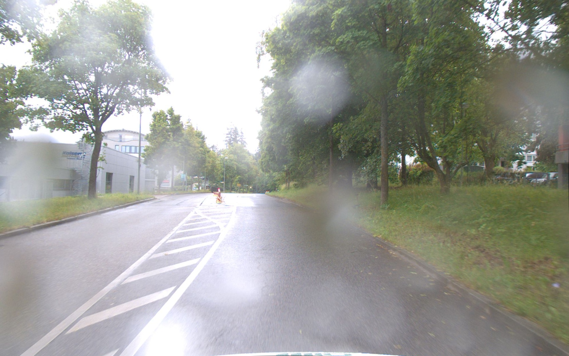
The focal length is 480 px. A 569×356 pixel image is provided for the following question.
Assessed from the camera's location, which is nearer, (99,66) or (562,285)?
(562,285)

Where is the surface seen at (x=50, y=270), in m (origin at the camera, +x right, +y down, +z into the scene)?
(-3.72, 1.42, 7.47)

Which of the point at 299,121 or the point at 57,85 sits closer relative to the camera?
the point at 57,85

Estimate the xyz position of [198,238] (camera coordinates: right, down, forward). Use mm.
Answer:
(-2149, 1443, 11346)

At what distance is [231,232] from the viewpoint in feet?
41.5

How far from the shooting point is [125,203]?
2460 centimetres

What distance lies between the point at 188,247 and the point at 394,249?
14.1ft

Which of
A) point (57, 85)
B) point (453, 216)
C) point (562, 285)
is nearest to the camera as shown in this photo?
point (562, 285)

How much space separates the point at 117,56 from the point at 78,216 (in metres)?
8.69

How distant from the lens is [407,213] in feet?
48.5

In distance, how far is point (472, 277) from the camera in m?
6.58

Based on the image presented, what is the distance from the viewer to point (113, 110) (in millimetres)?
25932

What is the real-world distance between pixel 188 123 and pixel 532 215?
55951 mm

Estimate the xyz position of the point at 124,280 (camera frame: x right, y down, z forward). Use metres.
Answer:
(-2.34, 1.42, 6.78)

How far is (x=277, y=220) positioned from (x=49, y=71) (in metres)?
13.6

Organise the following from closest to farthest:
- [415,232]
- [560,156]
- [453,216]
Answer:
[415,232]
[453,216]
[560,156]

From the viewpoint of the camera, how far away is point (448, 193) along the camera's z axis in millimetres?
18677

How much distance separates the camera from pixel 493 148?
33982 millimetres

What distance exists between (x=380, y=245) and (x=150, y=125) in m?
50.2

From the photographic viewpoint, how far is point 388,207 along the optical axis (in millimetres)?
17257

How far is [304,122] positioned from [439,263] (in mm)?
22973

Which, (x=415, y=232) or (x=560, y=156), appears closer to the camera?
(x=415, y=232)

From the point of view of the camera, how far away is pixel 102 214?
60.0 ft
